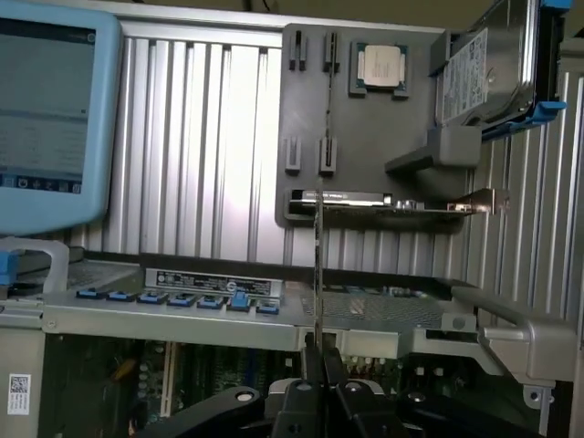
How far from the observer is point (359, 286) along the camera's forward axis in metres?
0.378

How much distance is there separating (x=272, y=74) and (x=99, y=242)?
10.25 inches

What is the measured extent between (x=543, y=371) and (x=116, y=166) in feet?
1.358

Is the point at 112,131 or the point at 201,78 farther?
the point at 201,78

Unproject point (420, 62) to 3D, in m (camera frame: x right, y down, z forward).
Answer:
(0.139, -0.174, 0.385)

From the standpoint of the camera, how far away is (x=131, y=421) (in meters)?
0.351

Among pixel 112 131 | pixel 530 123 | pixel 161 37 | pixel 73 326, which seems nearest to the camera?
pixel 73 326

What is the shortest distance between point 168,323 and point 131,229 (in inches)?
7.78

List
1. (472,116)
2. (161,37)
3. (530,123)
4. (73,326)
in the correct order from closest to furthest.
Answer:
(73,326), (530,123), (472,116), (161,37)

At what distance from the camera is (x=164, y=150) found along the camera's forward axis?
0.385 m

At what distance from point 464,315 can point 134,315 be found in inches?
8.53

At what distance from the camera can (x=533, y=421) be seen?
0.803 ft

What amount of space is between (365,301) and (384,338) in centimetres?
8.5

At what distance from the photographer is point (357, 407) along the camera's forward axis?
88mm

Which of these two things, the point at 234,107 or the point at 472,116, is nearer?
the point at 472,116

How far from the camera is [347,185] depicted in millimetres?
385

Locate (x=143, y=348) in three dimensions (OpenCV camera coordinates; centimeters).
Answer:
(-15.4, 13.1, 37.3)

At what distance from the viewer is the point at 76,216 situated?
0.346 meters

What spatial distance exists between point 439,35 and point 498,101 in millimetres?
164

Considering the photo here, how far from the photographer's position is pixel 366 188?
38.6cm

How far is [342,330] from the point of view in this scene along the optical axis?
227mm

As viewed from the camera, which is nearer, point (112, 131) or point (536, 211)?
point (112, 131)

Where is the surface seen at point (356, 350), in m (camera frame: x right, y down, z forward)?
(0.041, 0.081, 0.226)
